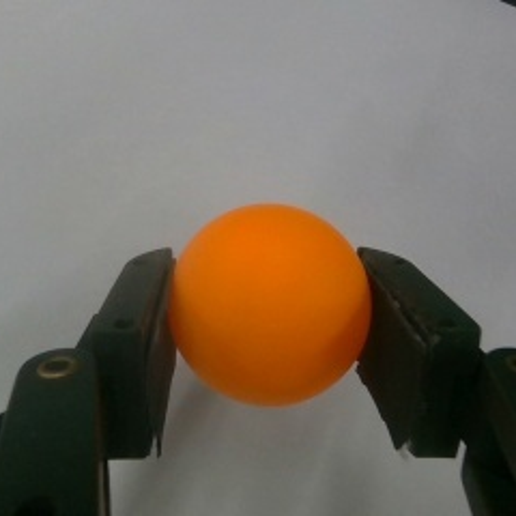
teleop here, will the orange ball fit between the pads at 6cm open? yep
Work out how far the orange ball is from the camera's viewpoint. 6.9cm
